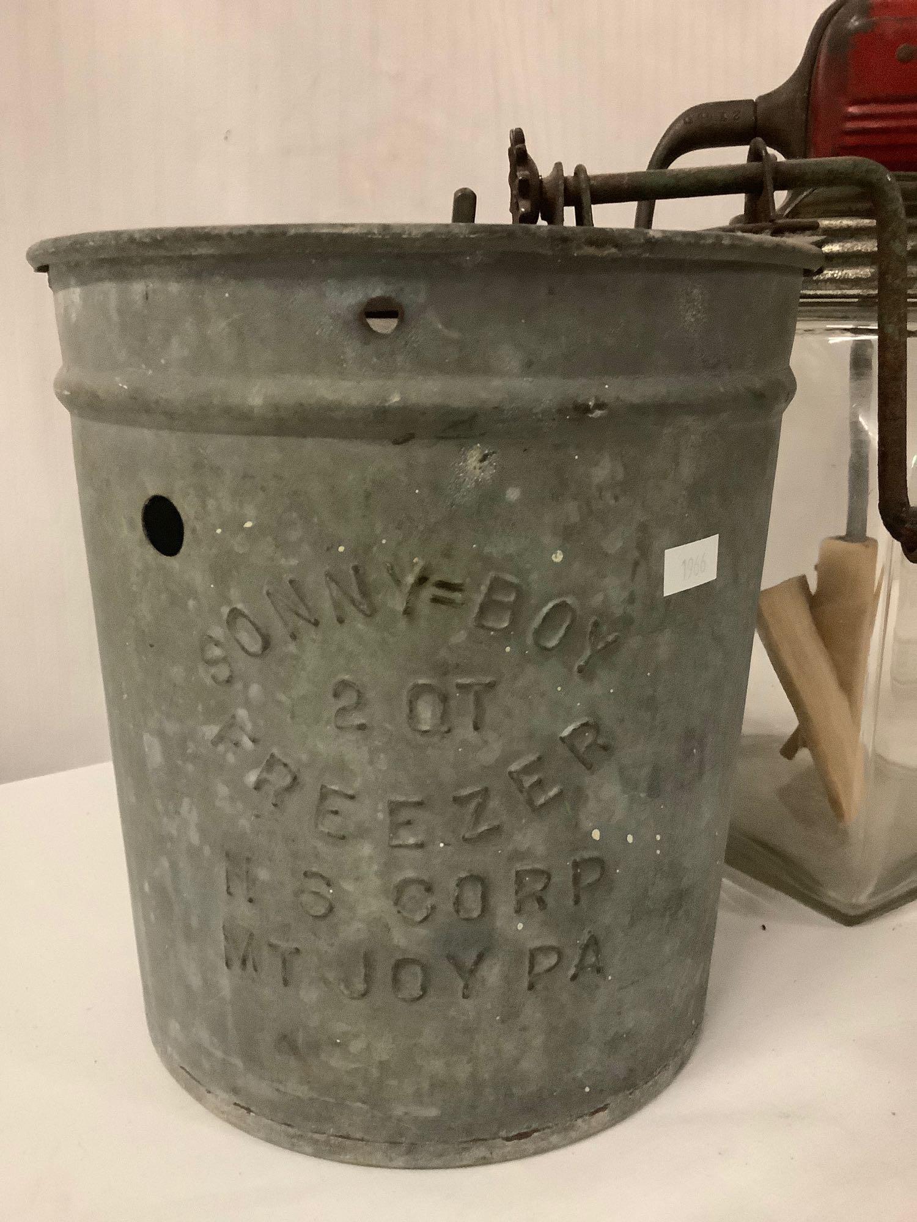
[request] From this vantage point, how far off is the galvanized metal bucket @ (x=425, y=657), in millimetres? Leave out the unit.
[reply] 483
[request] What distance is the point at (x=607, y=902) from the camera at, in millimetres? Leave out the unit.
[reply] 522
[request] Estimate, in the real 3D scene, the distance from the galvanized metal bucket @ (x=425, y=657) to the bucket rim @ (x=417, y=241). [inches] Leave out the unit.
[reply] 5
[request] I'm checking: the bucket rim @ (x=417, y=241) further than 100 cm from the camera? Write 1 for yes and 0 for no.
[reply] 0
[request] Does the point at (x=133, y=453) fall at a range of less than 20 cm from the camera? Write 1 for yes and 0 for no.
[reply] 0
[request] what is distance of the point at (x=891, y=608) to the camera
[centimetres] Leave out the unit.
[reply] 67
